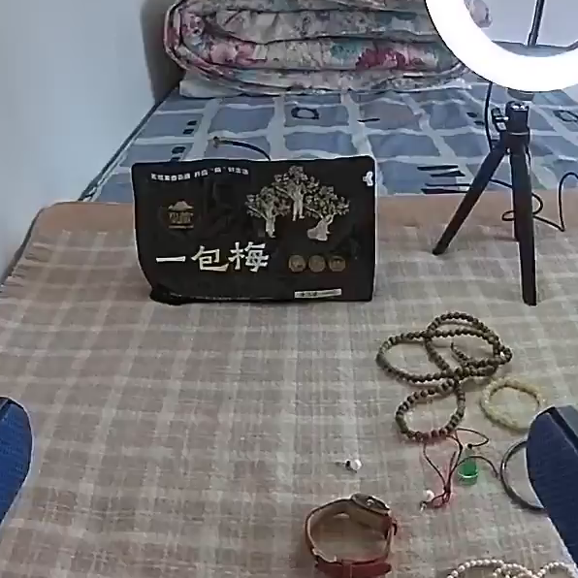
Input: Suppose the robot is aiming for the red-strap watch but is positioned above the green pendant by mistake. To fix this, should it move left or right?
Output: left
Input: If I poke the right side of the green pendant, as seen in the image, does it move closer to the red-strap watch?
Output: yes
